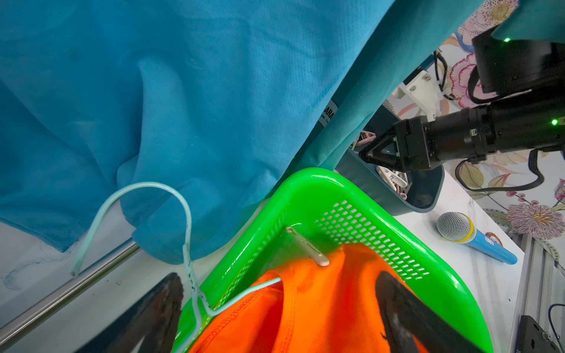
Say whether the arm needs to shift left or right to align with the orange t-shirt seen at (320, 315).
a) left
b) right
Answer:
b)
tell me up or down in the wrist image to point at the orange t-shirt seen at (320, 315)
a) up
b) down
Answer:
b)
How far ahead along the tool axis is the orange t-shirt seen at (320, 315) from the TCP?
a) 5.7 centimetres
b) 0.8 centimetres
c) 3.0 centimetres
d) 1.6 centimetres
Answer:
a)
